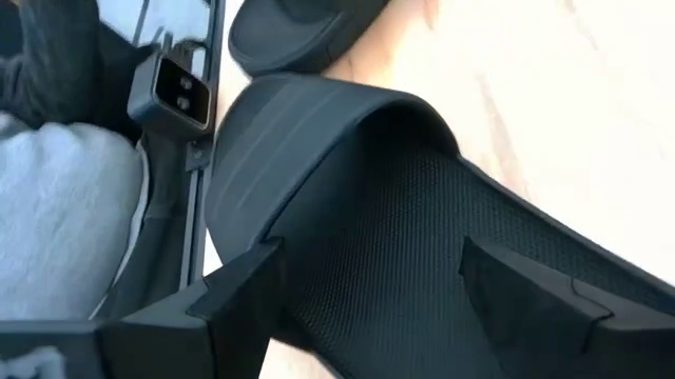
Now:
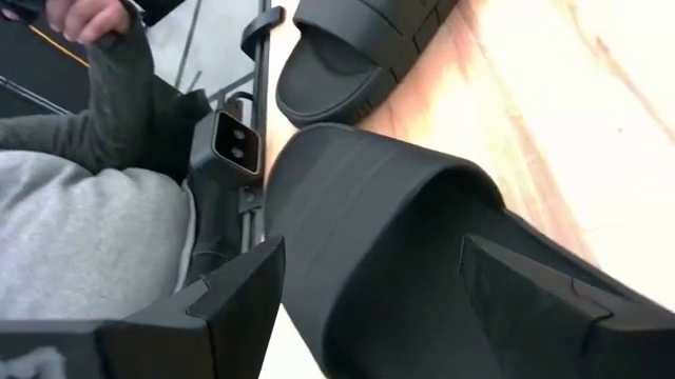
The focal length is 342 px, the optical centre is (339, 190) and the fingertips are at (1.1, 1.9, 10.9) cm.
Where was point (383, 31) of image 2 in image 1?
out of view
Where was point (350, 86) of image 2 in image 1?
[309, 33]
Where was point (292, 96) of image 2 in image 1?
[246, 42]
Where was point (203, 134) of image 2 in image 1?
[142, 78]
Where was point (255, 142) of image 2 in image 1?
[205, 95]
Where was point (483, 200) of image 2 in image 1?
[435, 144]
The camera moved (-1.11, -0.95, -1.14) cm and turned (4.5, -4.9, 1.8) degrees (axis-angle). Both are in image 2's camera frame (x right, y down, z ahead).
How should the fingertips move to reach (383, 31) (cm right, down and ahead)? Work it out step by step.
Match in image 1: out of view, so can't triangulate
Depth ~ 21.2 cm
Right of the camera ~ 2.8 cm
Down from the camera ~ -10.0 cm
Offset = (right, down, depth) - fingertips = (2.8, -10.0, 21.2) - (1.1, 1.9, 10.9) = (1.7, -11.9, 10.3) cm
Between the fingers? no
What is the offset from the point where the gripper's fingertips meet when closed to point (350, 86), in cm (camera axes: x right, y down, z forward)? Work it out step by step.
Match in image 1: (309, 33)
Lens distortion: small, but the point shifts too little to triangulate reliably
Depth ~ 22.6 cm
Right of the camera = (x - centre x) * depth / focal length = (350 - 339) * 22.6 / 342 = 0.7 cm
Down from the camera = (y - centre y) * depth / focal length = (86 - 190) * 22.6 / 342 = -6.9 cm
Offset = (right, down, depth) - fingertips = (0.7, -6.9, 22.6) - (1.1, 1.9, 10.9) = (-0.4, -8.8, 11.7) cm
Between the fingers? no
